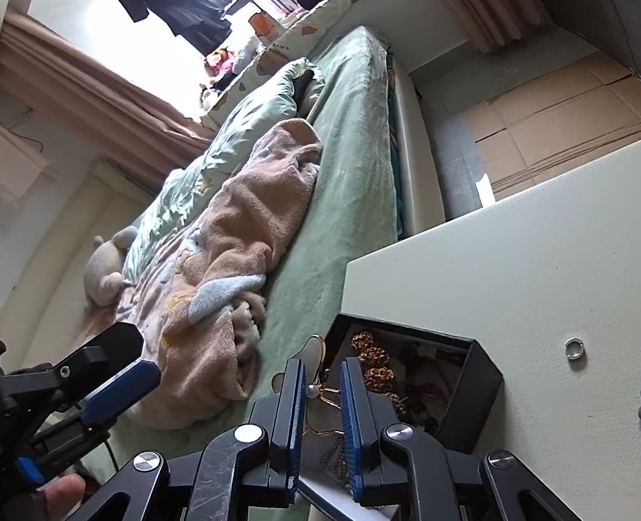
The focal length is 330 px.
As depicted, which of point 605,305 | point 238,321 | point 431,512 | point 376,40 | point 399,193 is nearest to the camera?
point 431,512

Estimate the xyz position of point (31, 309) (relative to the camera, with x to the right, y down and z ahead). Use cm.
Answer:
(-176.7, 25.8, 145.2)

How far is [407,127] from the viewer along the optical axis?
0.816 m

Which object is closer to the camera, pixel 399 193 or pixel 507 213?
pixel 507 213

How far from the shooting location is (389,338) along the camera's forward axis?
0.659 feet

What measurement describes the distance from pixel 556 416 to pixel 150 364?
23.7cm

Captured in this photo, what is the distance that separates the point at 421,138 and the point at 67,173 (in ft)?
7.628

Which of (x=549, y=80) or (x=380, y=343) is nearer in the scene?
(x=380, y=343)

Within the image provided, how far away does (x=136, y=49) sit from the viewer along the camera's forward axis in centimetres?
169.3

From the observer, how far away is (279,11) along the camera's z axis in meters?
1.820

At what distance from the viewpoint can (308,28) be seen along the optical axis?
1.314m

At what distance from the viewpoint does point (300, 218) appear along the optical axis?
470mm

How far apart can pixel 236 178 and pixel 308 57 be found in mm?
1245

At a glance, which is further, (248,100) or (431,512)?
(248,100)

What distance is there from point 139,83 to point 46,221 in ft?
3.574

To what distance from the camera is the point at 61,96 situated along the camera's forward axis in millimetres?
1458

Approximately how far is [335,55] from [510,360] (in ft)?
4.035

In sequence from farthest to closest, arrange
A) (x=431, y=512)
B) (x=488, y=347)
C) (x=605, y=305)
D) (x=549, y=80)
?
(x=549, y=80) > (x=488, y=347) > (x=605, y=305) > (x=431, y=512)

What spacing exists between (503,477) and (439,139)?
49.05 inches

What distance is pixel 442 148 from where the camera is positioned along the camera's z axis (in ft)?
3.563

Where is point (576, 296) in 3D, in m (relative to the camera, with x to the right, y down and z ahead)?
(0.158, 0.018, 0.160)

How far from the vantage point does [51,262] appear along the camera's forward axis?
5.360 ft

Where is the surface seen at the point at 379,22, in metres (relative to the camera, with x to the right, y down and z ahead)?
(0.271, -1.111, 1.243)
